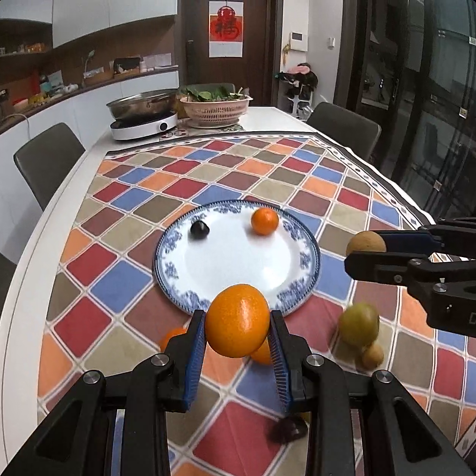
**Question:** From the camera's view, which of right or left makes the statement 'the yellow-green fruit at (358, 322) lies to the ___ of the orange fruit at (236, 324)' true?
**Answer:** right

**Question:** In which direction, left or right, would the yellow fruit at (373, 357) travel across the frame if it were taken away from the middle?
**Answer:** right

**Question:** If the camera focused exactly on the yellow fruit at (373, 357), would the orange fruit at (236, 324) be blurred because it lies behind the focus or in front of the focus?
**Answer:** in front of the focus

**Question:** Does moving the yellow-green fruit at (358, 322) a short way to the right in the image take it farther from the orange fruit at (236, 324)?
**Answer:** yes

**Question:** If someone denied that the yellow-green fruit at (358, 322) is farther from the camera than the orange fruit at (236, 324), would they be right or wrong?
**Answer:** wrong

